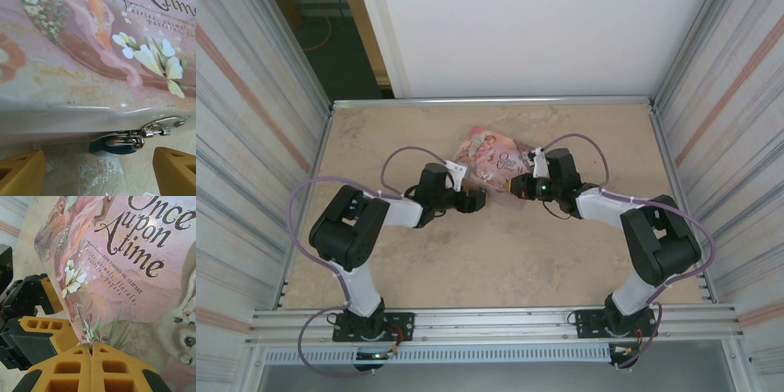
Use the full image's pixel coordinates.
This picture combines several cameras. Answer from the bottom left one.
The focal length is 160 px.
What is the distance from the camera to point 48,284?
0.211m

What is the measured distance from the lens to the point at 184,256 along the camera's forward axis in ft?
0.284

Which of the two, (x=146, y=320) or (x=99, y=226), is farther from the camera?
(x=99, y=226)

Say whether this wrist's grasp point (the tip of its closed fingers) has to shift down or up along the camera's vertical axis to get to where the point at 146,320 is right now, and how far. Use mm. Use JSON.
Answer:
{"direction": "up", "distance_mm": 19}

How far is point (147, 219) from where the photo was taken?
0.339 ft

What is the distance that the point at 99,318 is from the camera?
109 millimetres

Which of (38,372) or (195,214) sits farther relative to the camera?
(195,214)

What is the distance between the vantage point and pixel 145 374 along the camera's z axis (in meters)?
0.062

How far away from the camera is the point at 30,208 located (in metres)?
0.560

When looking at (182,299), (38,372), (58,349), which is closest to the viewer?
(38,372)

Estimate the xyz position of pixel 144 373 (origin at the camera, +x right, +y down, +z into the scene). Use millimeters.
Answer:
(18, 31, 63)

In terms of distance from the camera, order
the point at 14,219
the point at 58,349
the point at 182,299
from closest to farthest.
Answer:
the point at 182,299 < the point at 58,349 < the point at 14,219

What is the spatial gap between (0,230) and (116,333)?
26.78 inches

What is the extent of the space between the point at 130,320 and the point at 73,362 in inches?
1.65

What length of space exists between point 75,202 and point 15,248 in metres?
0.508

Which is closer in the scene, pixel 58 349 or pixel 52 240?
pixel 58 349

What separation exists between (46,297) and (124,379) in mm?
186

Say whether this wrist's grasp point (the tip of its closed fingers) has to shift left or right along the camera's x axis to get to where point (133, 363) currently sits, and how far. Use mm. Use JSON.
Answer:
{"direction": "right", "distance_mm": 19}

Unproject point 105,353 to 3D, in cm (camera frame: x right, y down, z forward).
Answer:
(0.4, 2.9, 8.0)

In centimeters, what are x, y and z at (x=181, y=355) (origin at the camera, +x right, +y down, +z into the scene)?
(4.0, 3.0, 7.9)

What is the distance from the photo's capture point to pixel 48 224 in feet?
0.650

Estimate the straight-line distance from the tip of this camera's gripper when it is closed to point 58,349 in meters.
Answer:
0.055

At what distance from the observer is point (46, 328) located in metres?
0.154

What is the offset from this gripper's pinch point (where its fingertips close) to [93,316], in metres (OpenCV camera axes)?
(0.000, -0.017, 0.019)

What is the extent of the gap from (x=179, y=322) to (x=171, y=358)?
0.061 feet

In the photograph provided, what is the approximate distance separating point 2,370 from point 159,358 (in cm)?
47.8

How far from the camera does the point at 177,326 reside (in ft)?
0.267
